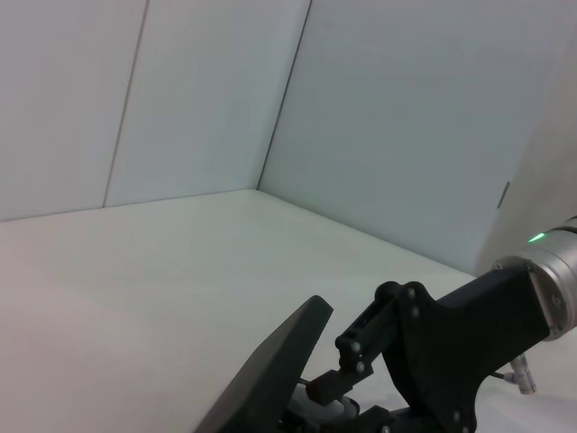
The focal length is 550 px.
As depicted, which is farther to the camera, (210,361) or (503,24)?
(503,24)

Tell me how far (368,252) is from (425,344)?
0.531 m

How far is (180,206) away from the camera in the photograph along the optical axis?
2.472 ft

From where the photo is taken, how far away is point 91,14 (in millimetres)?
519

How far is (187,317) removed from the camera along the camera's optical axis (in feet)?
1.491

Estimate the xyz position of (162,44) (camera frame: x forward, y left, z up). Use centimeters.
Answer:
(62.3, 13.5, 19.8)

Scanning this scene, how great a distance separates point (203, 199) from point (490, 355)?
0.574 meters

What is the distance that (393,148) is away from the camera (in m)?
0.897

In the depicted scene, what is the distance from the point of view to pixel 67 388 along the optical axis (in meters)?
0.328

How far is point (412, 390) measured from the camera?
0.930 feet

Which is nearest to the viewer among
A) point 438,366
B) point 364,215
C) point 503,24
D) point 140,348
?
point 438,366

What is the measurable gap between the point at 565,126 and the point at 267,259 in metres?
0.504

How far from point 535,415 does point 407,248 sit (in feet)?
1.486

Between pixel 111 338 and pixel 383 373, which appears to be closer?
pixel 111 338

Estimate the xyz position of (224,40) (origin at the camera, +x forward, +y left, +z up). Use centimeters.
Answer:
(72.9, 7.7, 23.7)

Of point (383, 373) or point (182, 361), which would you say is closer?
point (182, 361)

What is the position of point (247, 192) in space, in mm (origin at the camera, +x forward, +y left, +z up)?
(954, 61, 48)

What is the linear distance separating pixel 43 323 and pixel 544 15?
2.511 ft

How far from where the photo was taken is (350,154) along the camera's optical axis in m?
0.925

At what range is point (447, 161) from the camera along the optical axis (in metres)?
0.869

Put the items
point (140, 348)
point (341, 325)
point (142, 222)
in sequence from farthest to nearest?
point (142, 222) → point (341, 325) → point (140, 348)

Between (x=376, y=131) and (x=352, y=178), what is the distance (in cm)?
8.7

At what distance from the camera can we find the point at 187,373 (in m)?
0.378
